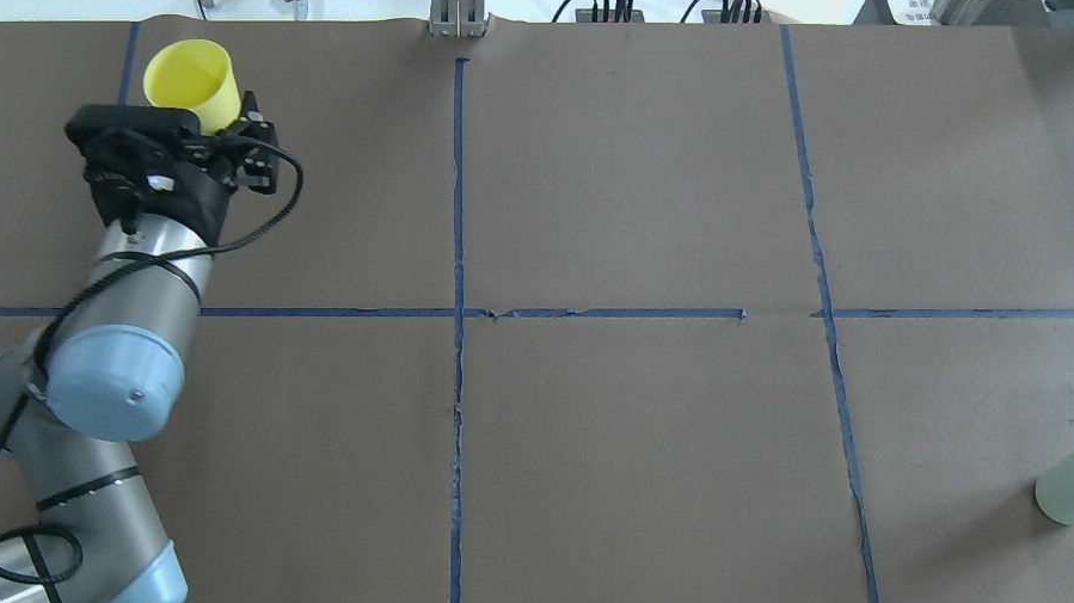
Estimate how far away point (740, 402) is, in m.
0.864
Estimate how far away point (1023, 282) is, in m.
0.915
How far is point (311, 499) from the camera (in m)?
0.824
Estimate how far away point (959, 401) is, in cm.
86.3
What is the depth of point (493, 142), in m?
0.978
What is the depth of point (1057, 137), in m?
0.981
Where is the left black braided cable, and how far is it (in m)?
(28, 393), 0.577 m
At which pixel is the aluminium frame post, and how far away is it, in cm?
(456, 10), 99.2 cm
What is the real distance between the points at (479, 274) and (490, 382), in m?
0.133
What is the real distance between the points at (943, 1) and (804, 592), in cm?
82.6
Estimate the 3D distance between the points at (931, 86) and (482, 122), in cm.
54.6
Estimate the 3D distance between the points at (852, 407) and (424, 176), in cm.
53.1
